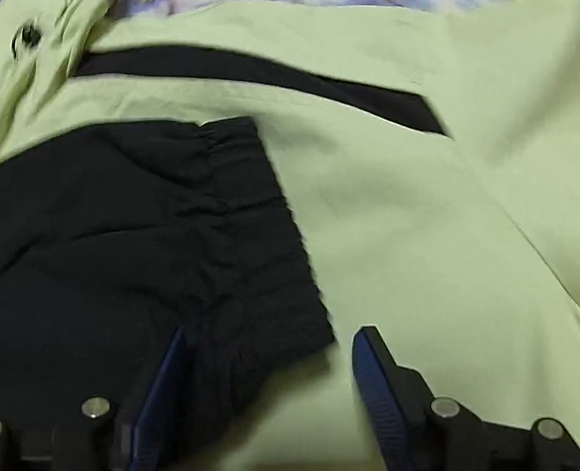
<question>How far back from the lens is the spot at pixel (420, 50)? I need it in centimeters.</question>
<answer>17.0 centimeters.</answer>
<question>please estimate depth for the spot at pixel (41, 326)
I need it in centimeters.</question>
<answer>12.5 centimeters.</answer>
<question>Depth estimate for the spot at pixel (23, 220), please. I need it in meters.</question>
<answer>0.146 meters.</answer>
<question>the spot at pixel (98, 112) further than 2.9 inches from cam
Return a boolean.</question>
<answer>True</answer>
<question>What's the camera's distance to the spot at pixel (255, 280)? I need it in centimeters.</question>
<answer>13.0 centimeters.</answer>
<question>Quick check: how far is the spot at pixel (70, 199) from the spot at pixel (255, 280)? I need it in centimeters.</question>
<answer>9.5 centimeters.</answer>
